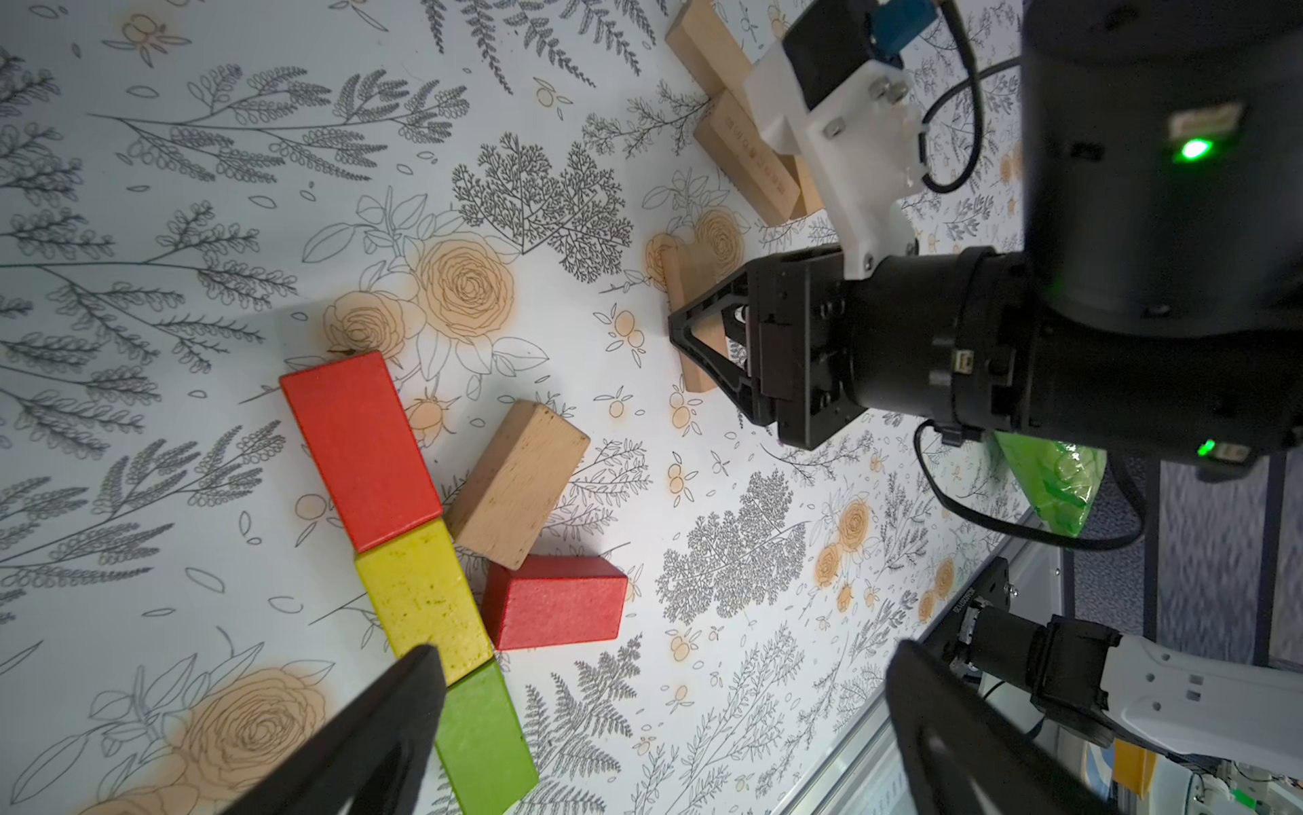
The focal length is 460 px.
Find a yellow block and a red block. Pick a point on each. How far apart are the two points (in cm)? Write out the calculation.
Yellow block: pixel (414, 578), depth ~ 16.4 cm
Red block: pixel (346, 405), depth ~ 15.0 cm
Offset across the image ~ 6.0 cm
Depth offset = 16.4 - 15.0 = 1.4 cm
Total distance = sqrt(offset across the image**2 + depth offset**2) = sqrt(6.0**2 + 1.4**2) = 6.2 cm
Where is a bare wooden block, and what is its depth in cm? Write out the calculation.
Location: (726, 134)
Edge pixels: (710, 110), (789, 220)
Size in pixels = sqrt((789 - 710)**2 + (220 - 110)**2) = 135 px
Real size ~ 7.5 cm
Distance = focal length * real size / size in pixels = 460 * 7.5 / 135 = 25.6 cm
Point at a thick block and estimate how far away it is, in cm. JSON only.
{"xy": [482, 745], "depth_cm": 18.2}
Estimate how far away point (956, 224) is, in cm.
43.4
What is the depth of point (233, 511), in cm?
15.8
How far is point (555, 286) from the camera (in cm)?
21.8
